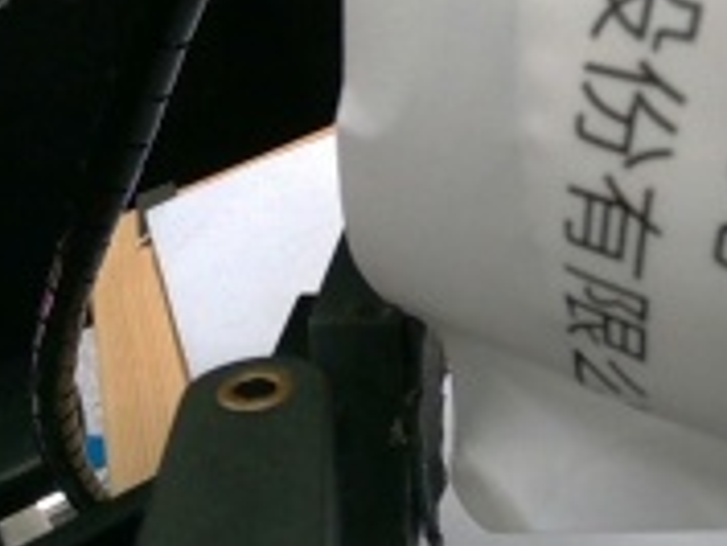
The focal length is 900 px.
1. If you measured straight from point (14, 519) to point (536, 502) with a ruler, what would you get? Roughly is fine.
36 cm.
2. Camera distance of point (536, 502)? Roughly is fine.
8 cm.
3. How far from the camera would you say point (14, 519) is? Roughly is fine.
40 cm.
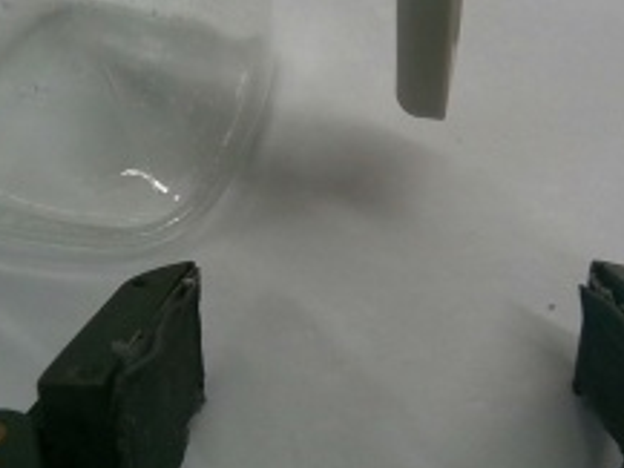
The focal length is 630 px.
4. If you measured straight from point (196, 400) to point (432, 391) with a ruler, what would you get? Roughly is fine.
4 cm.
5. Camera distance of point (231, 21)? Roughly is fine.
16 cm.
6. How far from the camera would you say point (196, 400) is? Roughly is fine.
10 cm.
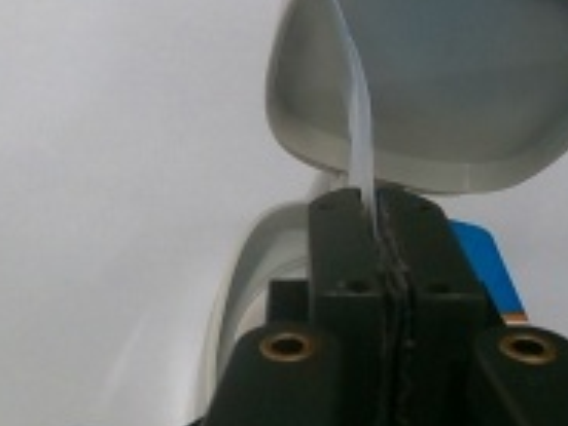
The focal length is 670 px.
7. If you measured straight from point (322, 251) to point (131, 50) with a ruler, what would you get? Roughly is fine.
24 cm.
8. Camera distance of point (322, 251)? Roughly is fine.
10 cm.
9. How far from the camera would you say point (131, 50) is? Roughly is fine.
31 cm.
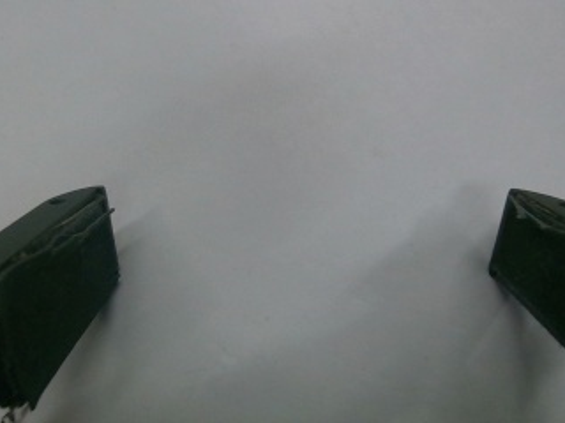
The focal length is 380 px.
10. If you measured straight from point (500, 330) to point (350, 192) with a ruler, what would you get? Roughly is fine.
5 cm.
11. Camera distance of point (521, 59)? Roughly is fine.
13 cm.
12. How far from the camera would you say point (500, 330) is? Roughly is fine.
9 cm.
